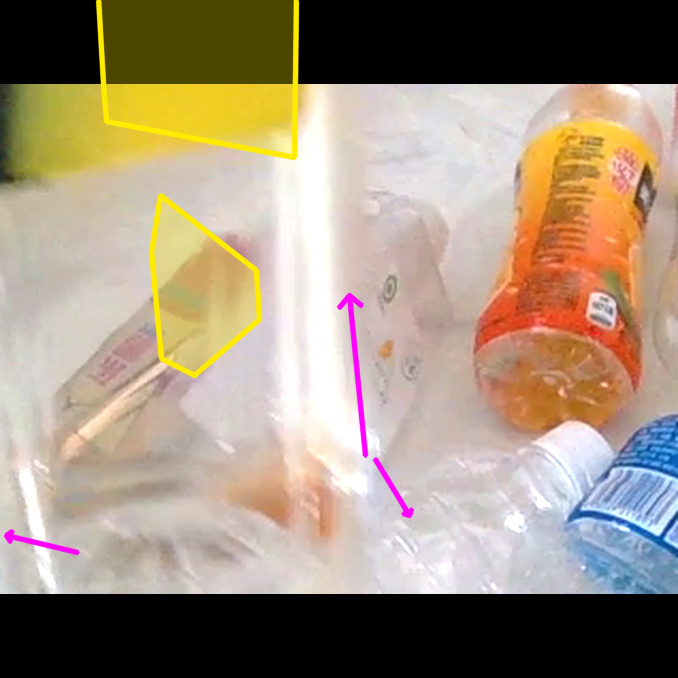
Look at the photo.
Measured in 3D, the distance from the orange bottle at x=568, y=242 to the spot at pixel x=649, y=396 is 7cm.
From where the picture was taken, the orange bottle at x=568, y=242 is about 33cm away.
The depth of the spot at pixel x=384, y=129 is 53cm.
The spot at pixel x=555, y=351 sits 31cm from the camera.
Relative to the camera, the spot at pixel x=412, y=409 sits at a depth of 37cm.
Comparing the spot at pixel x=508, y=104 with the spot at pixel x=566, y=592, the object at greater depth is the spot at pixel x=508, y=104.
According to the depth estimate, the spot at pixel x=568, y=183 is 35cm from the camera.
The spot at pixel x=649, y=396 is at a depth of 34cm.
